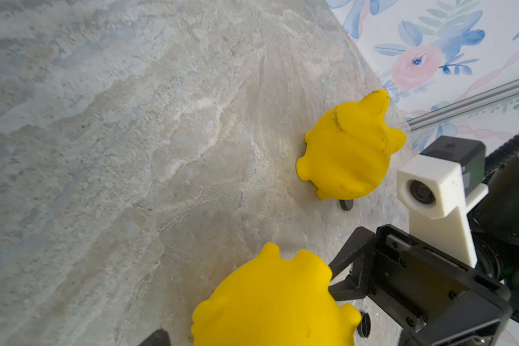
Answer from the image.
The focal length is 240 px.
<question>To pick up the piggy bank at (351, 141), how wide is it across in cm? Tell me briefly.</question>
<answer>Looks like 13.2 cm.</answer>
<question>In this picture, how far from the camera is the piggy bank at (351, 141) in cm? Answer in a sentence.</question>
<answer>The depth is 25.4 cm.</answer>
